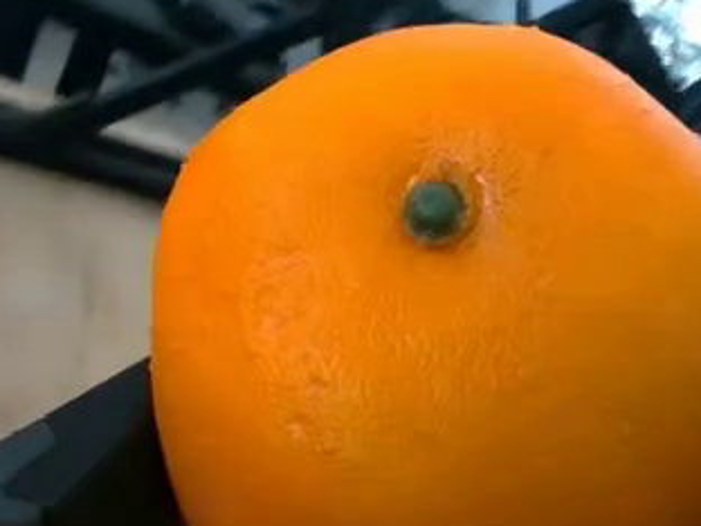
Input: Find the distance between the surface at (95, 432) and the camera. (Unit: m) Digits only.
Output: 0.074
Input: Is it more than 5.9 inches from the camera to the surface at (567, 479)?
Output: no
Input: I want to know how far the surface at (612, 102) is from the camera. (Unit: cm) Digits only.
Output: 7.4
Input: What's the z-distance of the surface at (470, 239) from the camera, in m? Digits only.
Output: 0.070
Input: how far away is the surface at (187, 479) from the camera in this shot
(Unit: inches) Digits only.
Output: 3.0
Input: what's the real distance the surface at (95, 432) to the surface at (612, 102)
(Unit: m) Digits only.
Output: 0.062
